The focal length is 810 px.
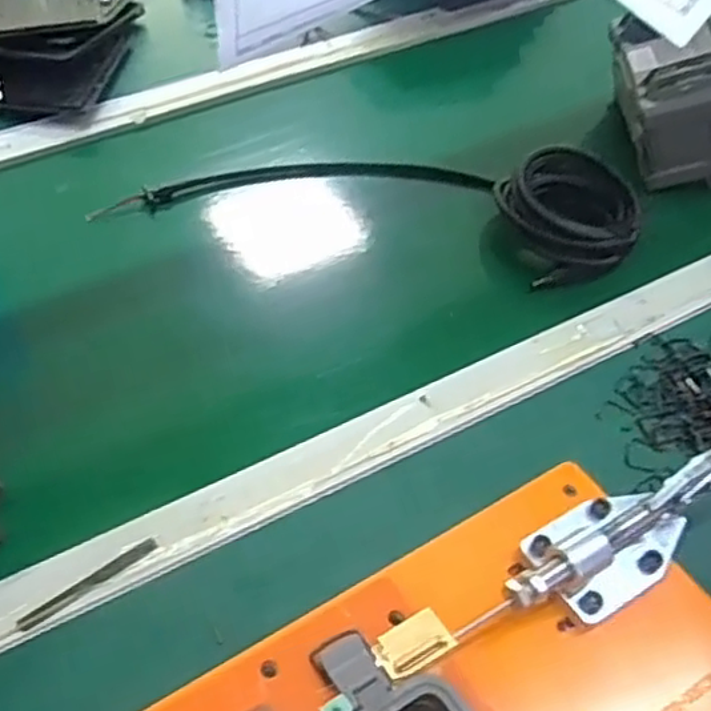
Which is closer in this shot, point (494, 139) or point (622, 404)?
point (622, 404)

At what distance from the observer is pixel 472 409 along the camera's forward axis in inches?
22.21

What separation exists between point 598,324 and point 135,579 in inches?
15.33

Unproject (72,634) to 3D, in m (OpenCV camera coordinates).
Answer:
(-0.158, 0.156, 0.428)

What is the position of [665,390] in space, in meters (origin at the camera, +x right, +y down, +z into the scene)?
(0.215, 0.027, 0.589)

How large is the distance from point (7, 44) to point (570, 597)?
74.3 centimetres

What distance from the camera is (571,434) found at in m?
0.56

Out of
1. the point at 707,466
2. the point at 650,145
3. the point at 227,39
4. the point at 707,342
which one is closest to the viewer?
the point at 227,39

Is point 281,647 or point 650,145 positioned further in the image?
point 650,145

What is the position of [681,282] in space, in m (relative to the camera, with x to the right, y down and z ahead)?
(0.254, -0.055, 0.670)

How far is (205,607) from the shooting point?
0.44 meters

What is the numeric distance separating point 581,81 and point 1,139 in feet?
2.21

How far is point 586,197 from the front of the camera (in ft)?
2.31

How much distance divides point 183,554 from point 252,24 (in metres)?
0.29

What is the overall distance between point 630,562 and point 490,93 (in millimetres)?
770

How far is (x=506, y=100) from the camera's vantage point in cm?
105.2

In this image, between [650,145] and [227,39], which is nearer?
[227,39]

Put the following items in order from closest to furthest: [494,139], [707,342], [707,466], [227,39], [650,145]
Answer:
1. [227,39]
2. [707,466]
3. [707,342]
4. [650,145]
5. [494,139]

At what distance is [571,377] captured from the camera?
590mm

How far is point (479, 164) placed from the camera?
1098mm

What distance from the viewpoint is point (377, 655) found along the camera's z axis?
33.6 cm

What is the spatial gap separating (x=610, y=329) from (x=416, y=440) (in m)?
0.19

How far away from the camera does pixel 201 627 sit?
43.6 cm
